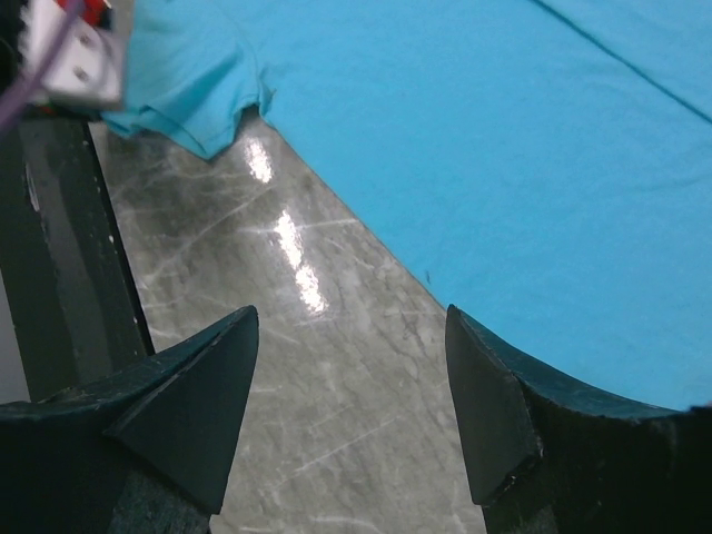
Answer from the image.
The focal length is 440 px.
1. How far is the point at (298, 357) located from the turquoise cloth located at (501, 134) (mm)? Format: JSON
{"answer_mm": 228}
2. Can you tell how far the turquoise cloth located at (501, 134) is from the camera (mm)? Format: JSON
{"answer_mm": 328}
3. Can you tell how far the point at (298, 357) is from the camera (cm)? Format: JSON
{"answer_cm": 33}
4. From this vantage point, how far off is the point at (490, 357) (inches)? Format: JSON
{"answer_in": 4}
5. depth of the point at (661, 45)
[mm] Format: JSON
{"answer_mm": 314}
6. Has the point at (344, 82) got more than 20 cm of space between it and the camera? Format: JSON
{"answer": true}
